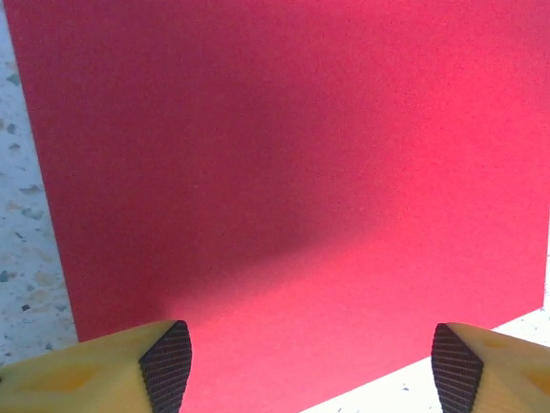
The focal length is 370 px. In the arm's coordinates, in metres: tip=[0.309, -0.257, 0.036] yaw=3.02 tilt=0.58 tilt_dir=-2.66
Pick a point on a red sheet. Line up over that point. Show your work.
Red sheet: at (298, 165)
Where the gripper would land: (273, 303)
Gap right in the image ≈ 0.009 m
Gap up in the image ≈ 0.042 m
Image right, in the arm's axes = (cos(yaw), sin(yaw)) = (cos(3.02), sin(3.02)) = (-0.993, 0.121)
Image up, in the arm's axes = (-sin(yaw), cos(yaw)) = (-0.121, -0.993)
Move = gap right × image right + gap up × image up = 0.009 × (-0.993, 0.121) + 0.042 × (-0.121, -0.993) = (-0.014, -0.041) m
Target = tip + move = (0.309, -0.257) + (-0.014, -0.041) = (0.295, -0.298) m
Length of the move = √((-0.014)² + (-0.041)²) = 0.043 m
Lined up to begin with (within 0.02 m)? 0.043 ≥ 0.02, so no
